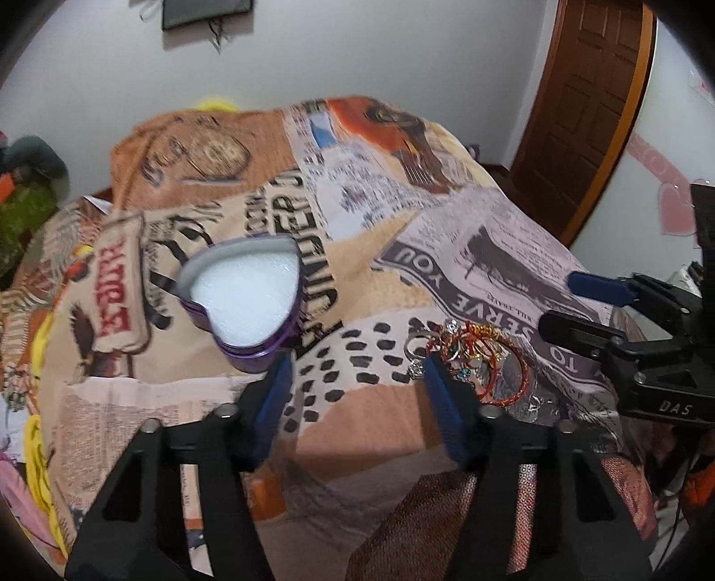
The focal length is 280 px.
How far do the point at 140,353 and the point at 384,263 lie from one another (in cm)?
20.6

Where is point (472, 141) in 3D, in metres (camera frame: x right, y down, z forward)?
(0.821, -1.052, 1.653)

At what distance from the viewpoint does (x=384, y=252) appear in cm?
21.6

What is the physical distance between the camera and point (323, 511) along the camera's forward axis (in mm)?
89

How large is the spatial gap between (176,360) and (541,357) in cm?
25.8

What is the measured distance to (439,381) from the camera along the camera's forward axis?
93 mm

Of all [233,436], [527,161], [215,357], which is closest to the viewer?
[233,436]

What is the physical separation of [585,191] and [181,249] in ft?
6.598

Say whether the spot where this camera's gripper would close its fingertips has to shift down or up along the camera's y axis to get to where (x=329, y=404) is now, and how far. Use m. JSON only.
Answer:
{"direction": "down", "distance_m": 0.024}

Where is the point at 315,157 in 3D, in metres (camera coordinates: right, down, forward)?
(-0.062, -0.189, 0.361)

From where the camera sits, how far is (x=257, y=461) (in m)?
0.060

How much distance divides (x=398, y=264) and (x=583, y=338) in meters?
0.137

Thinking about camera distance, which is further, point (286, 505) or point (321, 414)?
point (321, 414)

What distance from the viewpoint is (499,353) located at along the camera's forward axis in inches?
6.05

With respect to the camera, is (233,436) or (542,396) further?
(542,396)

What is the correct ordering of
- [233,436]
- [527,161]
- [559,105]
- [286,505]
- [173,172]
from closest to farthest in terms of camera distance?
[233,436], [286,505], [173,172], [559,105], [527,161]

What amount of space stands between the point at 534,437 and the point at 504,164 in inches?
94.74

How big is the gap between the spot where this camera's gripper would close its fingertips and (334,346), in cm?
3.1

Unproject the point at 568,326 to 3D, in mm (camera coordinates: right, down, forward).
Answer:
(110, 20, 112)

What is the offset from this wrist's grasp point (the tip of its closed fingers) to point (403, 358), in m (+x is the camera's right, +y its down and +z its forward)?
(0.026, 0.005, 0.022)

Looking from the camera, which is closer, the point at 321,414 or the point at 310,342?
the point at 321,414

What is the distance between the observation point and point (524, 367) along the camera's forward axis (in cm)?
14.4

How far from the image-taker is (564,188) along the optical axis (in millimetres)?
1390

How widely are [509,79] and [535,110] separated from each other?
311 millimetres

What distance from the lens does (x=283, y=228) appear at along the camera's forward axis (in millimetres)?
256

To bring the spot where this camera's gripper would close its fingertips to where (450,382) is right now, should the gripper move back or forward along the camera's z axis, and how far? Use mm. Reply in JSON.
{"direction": "back", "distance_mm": 42}

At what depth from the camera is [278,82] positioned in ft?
3.246
